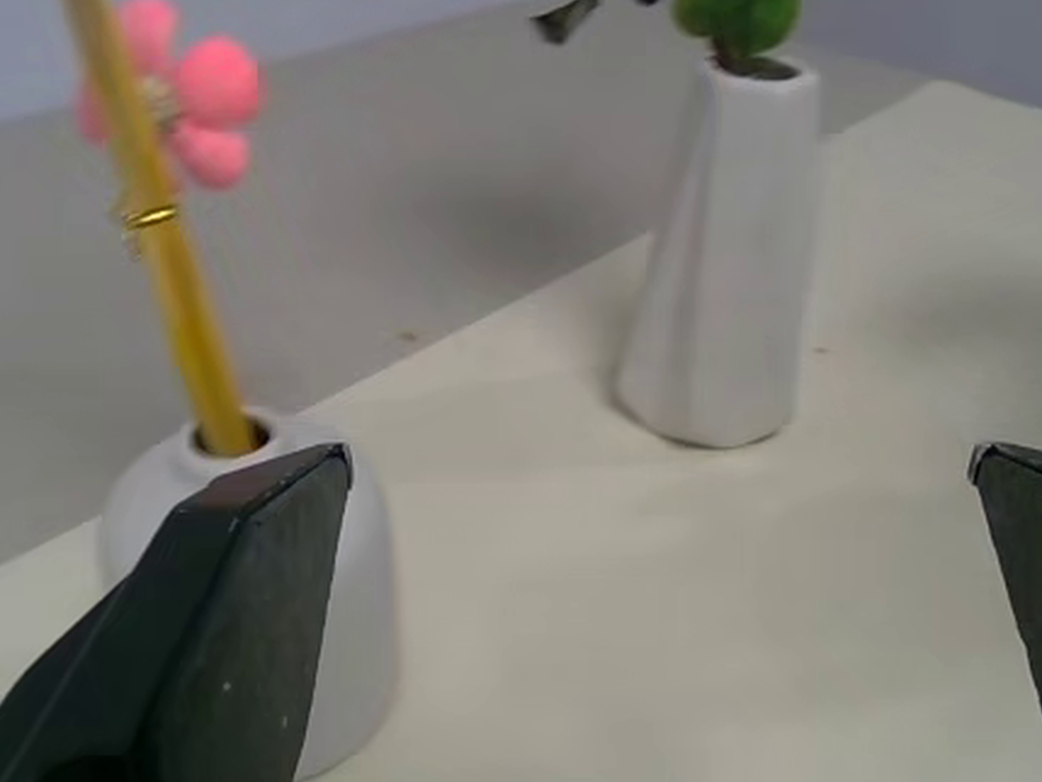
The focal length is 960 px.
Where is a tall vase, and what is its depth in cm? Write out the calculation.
Position in the image: (710, 358)
Opposite edges: (699, 443), (743, 79)
Apparent size = sqrt((743 - 699)**2 + (443 - 79)**2) = 367 px
True size ~ 13.6 cm
Depth = focal length * true size / apparent size = 960 * 13.6 / 367 = 35.6 cm
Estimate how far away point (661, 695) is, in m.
0.290
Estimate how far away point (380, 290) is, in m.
0.474
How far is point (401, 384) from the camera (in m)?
0.411
